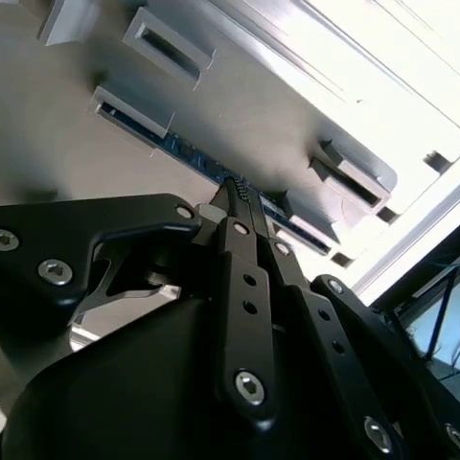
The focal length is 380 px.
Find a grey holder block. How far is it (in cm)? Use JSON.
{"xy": [149, 35], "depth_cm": 15.5}
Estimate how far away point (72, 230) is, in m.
0.089
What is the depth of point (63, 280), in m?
0.075
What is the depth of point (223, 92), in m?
0.186
